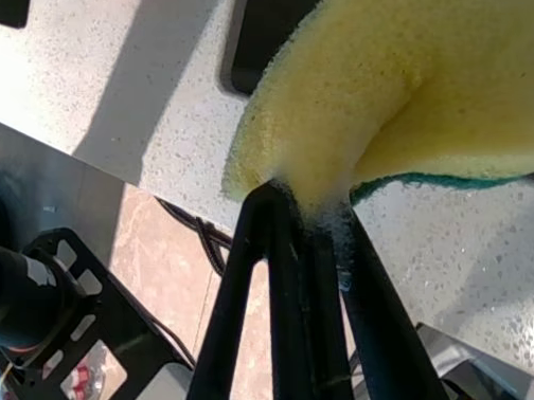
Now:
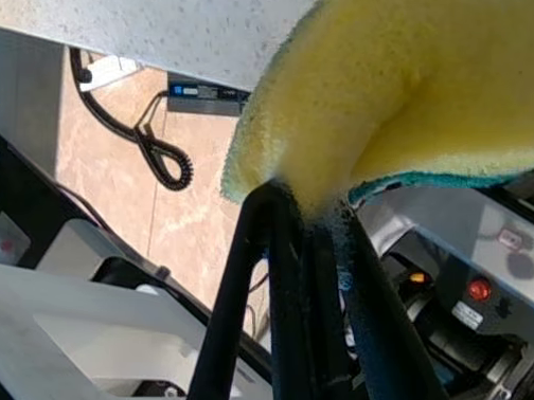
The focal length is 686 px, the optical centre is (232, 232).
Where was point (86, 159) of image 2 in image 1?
[144, 239]
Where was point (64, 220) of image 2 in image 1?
[162, 363]
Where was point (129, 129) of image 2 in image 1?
[190, 217]
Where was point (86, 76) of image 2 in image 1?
hidden
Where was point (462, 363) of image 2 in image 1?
out of view
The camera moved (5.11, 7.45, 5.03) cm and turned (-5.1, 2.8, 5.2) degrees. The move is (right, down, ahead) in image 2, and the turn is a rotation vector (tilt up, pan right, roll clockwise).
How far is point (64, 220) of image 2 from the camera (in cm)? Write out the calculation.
Match in image 1: (162, 363)
Lens distortion: small
Corrected for the turn = (162, 363) rotated by (5.1, -2.8, -5.2) degrees = (138, 308)
Disparity in y = 308 - 220 = 88 px
Pixels from centre = 308 - 232 = 76 px
Depth = (focal length * move down - pixels from centre * move ahead) / disparity = (686 * 7.45 - 76 * 5.03) / 88 = (5110.7 - 382.28) / 88 = 4728.42 / 88 = 53.7 cm
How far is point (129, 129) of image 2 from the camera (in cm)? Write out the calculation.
Match in image 1: (190, 217)
Lens distortion: small
Corrected for the turn = (190, 217) rotated by (5.1, -2.8, -5.2) degrees = (152, 161)
Disparity in y = 161 - 129 = 32 px
Pixels from centre = 161 - 232 = -71 px
Depth = (focal length * move down - pixels from centre * move ahead) / disparity = (686 * 7.45 - (-71) * 5.03) / 32 = (5110.7 - (-357.13)) / 32 = 5467.83 / 32 = 170.9 cm
